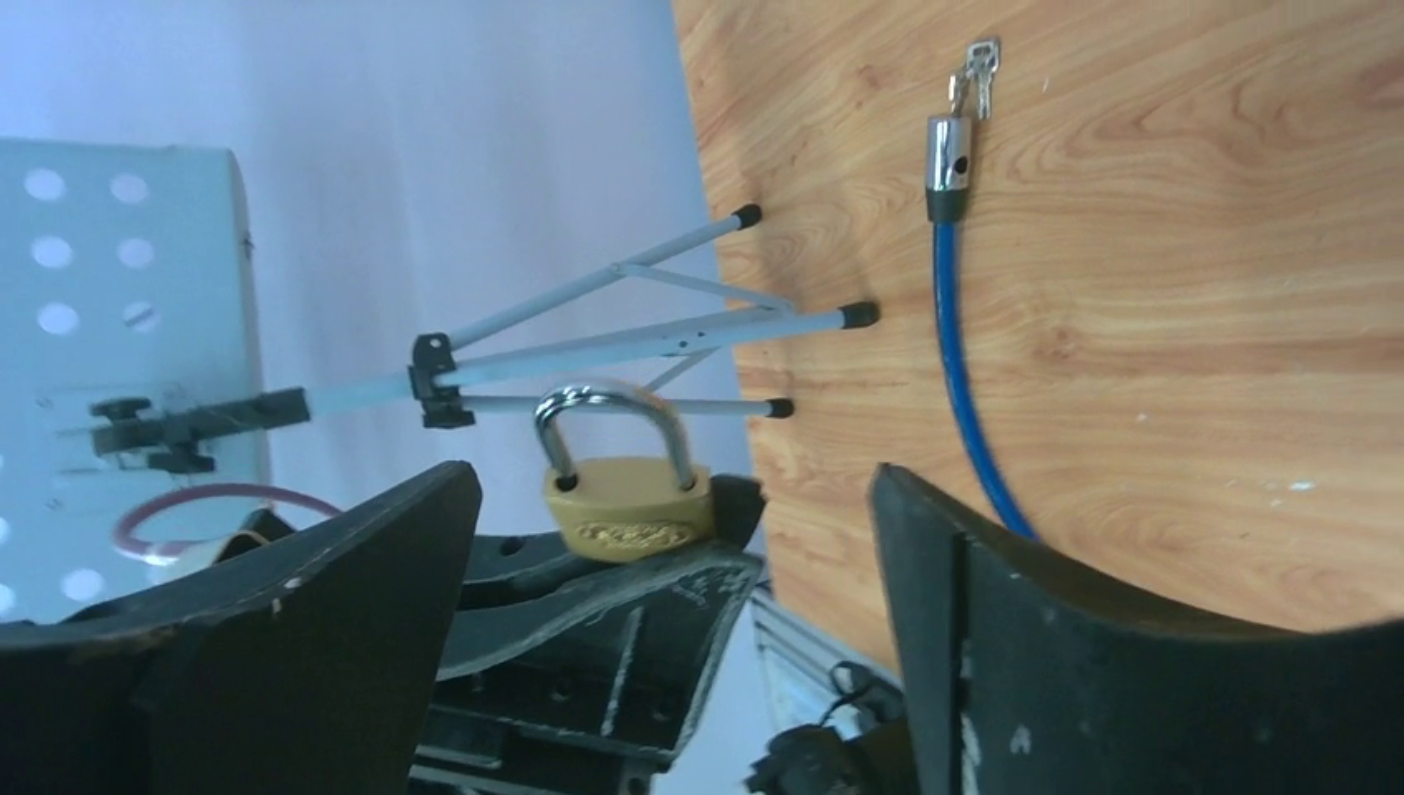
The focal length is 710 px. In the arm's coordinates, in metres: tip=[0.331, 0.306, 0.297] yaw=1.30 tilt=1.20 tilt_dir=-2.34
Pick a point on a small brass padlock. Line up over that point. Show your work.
Small brass padlock: at (631, 504)
Where the gripper would land: (1400, 310)
Error right in the image ≈ -0.012 m
Error up in the image ≈ -0.012 m
Image right, in the arm's axes = (cos(yaw), sin(yaw)) = (cos(1.30), sin(1.30)) = (0.267, 0.964)
Image up, in the arm's axes = (-sin(yaw), cos(yaw)) = (-0.964, 0.267)
Move = error right × image right + error up × image up = -0.012 × (0.267, 0.964) + (-0.012) × (-0.964, 0.267) = (0.008, -0.015) m
New position = tip + move = (0.331, 0.306) + (0.008, -0.015) = (0.339, 0.291) m
Distance to move = √(0.008² + (-0.015)²) = 0.017 m
Lined up before the move (within 0.02 m)? 0.017 < 0.02, so yes
